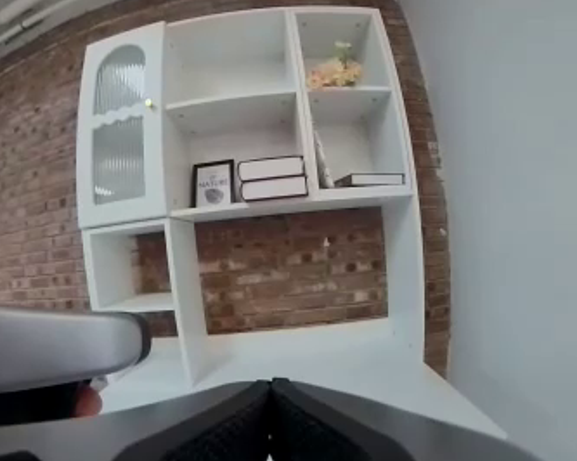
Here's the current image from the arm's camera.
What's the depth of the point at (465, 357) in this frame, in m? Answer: 0.895 meters.
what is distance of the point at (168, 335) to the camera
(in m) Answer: 0.950 meters.
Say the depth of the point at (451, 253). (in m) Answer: 1.018 meters.
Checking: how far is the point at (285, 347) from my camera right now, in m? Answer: 0.905 meters.
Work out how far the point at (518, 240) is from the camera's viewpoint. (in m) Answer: 0.657 meters.
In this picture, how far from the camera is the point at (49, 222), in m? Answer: 0.969 meters.
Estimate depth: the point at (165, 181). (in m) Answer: 0.682 meters.
